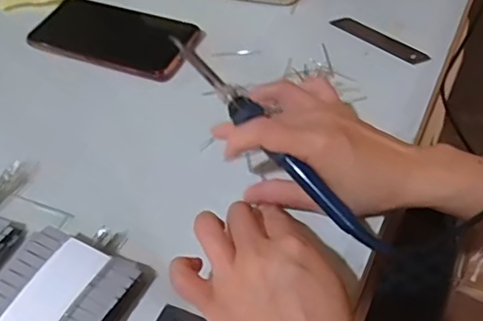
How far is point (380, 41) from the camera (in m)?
0.521
